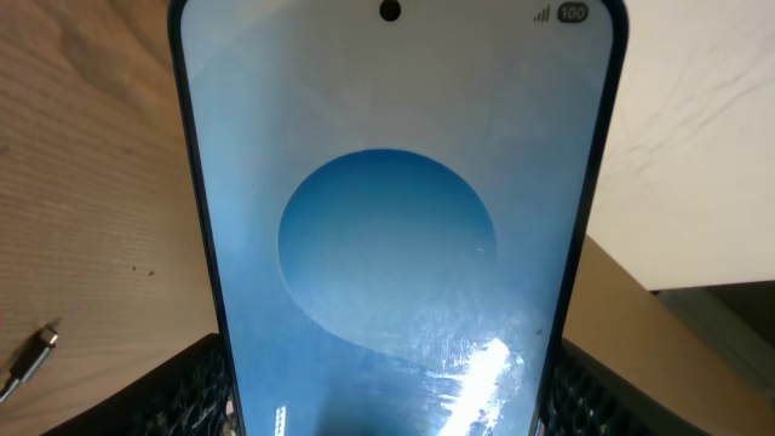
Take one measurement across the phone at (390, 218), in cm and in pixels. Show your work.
Real span ≈ 7.5 cm
Opposite edges: (200, 218), (586, 218)
Apparent span = 586 - 200 = 386 px
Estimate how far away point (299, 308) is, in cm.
8.3
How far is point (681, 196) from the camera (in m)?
0.516
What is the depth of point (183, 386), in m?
0.072
